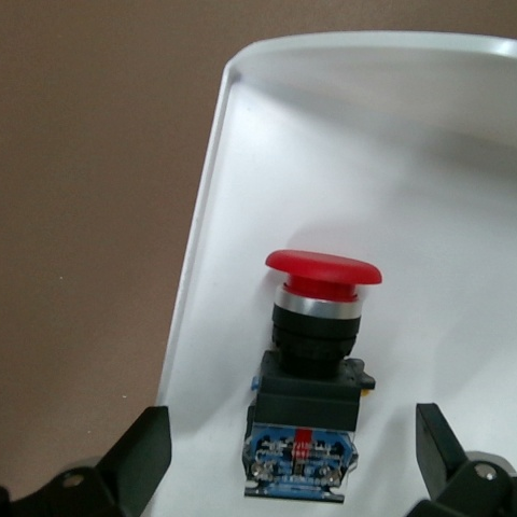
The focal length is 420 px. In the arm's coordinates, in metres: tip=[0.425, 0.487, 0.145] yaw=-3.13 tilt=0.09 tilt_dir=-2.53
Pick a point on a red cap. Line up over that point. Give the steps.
Red cap: pixel (319, 275)
Where the gripper would land: (292, 411)
Offset right in the picture ≈ 0.009 m
Offset up in the picture ≈ 0.058 m
Picture right, in the arm's axes = (cos(yaw), sin(yaw)) = (cos(-3.13), sin(-3.13)) = (-1.000, -0.012)
Picture up, in the arm's axes = (-sin(yaw), cos(yaw)) = (0.012, -1.000)
Move = offset right × picture right + offset up × picture up = 0.009 × (-1.000, -0.012) + 0.058 × (0.012, -1.000) = (-0.008, -0.058) m
Target = tip + move = (0.425, 0.487) + (-0.008, -0.058) = (0.417, 0.429) m
Distance to move = √((-0.008)² + (-0.058)²) = 0.059 m
Lined up to begin with (within 0.02 m)? 0.059 ≥ 0.02, so no
